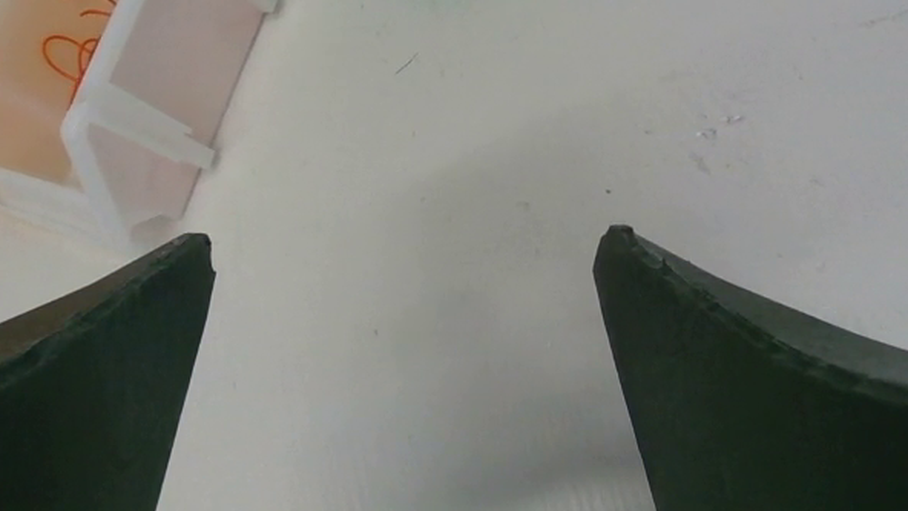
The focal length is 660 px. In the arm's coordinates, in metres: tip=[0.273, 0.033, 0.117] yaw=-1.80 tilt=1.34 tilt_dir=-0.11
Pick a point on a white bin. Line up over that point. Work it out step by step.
White bin: at (85, 160)
Spot straight below the gripper: (537, 326)
Offset right in the picture ≈ -0.166 m
Offset up in the picture ≈ 0.069 m
Picture right, in the arm's axes = (cos(yaw), sin(yaw)) = (cos(-1.80), sin(-1.80)) = (-0.227, -0.974)
Picture up, in the arm's axes = (-sin(yaw), cos(yaw)) = (0.974, -0.227)
Move = offset right × picture right + offset up × picture up = -0.166 × (-0.227, -0.974) + 0.069 × (0.974, -0.227) = (0.105, 0.146) m
Goal = tip + move = (0.273, 0.033) + (0.105, 0.146) = (0.378, 0.179) m
Length of the move = √(0.105² + 0.146²) = 0.180 m
Lined up before moving (within 0.02 m)? 0.180 ≥ 0.02, so no
